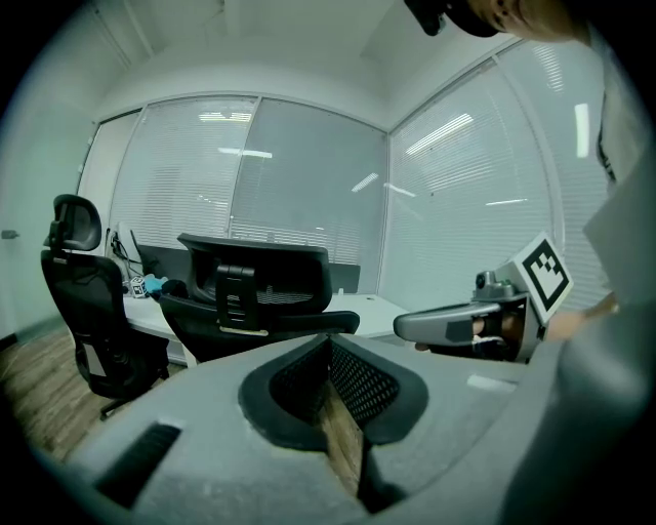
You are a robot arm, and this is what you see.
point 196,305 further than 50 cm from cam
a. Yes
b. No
b
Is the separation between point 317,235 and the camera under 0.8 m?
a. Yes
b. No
b
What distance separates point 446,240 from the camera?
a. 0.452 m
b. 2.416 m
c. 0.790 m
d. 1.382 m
c
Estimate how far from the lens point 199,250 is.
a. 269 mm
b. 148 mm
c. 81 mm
a
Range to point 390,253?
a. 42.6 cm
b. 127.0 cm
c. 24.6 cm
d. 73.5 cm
b
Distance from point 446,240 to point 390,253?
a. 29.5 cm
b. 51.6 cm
b
